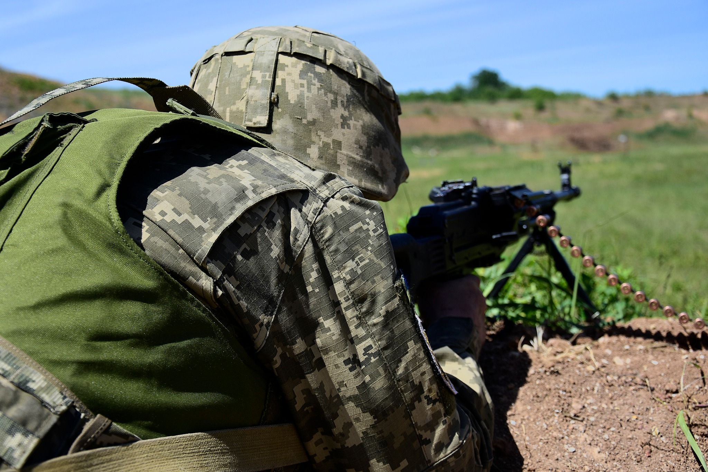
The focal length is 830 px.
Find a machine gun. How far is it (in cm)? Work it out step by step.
Pixel: (483, 231)
Edges: (392, 244), (579, 194)
Size in pixels = √((579 - 392)² + (244 - 194)²) = 194 px
True size ≈ 39.2 cm
Depth = focal length · true size / size in pixels = 830 · 39.2 / 194 = 167.7 cm
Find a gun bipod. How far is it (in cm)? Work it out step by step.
Pixel: (558, 263)
Edges: (517, 252), (599, 311)
Size in pixels = √((599 - 517)² + (311 - 252)²) = 101 px
True size ≈ 22.9 cm
Depth = focal length · true size / size in pixels = 830 · 22.9 / 101 = 188.2 cm
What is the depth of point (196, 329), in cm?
101.8
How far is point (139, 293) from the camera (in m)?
0.991
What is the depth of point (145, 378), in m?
0.994
